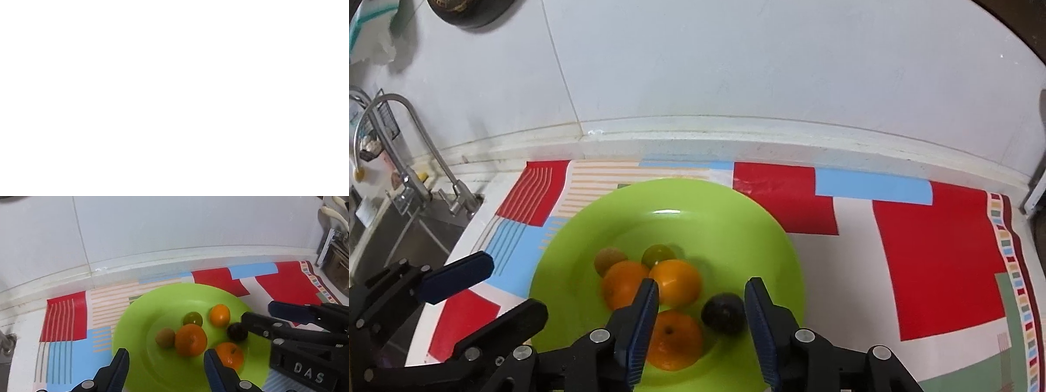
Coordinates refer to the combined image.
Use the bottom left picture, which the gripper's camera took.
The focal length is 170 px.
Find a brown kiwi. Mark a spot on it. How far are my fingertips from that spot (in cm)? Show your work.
Where the fingertips would meet: at (166, 353), depth ~ 13.1 cm
Brown kiwi: at (165, 338), depth ~ 21.3 cm
Forward = object depth - fingertip depth = 21.3 - 13.1 = 8.2 cm
Right of the fingertips ~ -0.1 cm
Down from the fingertips ~ 0.3 cm
Total distance = sqrt(forward**2 + right**2 + down**2) = sqrt(8.2**2 + (-0.1)**2 + 0.3**2) = 8.2 cm
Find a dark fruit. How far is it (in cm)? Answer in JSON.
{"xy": [236, 332], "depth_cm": 21.3}
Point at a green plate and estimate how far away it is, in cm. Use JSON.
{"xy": [140, 370], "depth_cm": 19.3}
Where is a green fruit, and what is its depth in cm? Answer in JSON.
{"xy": [192, 318], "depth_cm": 23.4}
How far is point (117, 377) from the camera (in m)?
0.09
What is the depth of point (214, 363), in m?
0.10
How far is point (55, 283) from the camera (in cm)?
26.7
